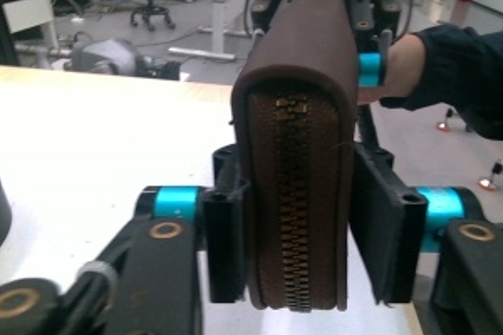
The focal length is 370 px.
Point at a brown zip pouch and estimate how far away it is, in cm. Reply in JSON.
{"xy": [294, 89], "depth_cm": 7.7}
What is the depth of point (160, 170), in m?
0.350
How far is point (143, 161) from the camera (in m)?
0.358
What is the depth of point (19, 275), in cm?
23.6
